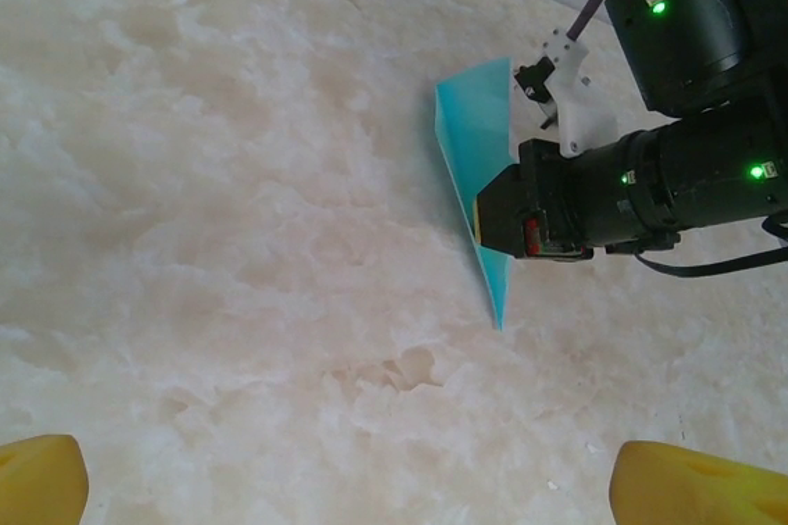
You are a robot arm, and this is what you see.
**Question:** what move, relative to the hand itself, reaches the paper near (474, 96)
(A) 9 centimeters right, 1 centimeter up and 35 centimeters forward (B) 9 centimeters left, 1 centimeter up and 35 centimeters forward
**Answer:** A

